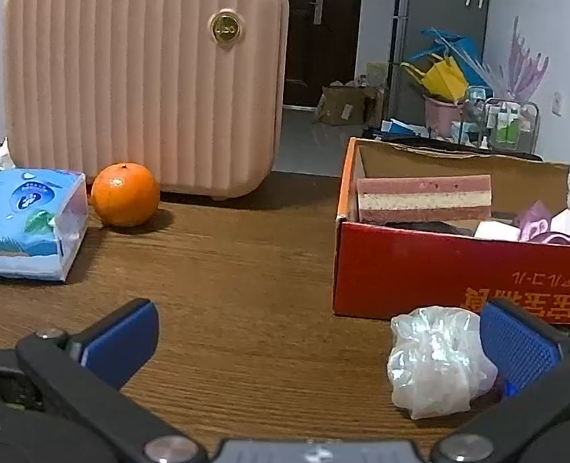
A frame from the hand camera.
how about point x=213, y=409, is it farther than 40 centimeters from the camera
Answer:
no
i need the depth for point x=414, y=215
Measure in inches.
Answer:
It's about 14.0 inches away.
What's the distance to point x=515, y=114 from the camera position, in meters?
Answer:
Its depth is about 1.792 meters.
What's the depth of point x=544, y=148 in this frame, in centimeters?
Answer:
I'd say 182.4 centimeters.
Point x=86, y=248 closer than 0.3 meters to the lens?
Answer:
no
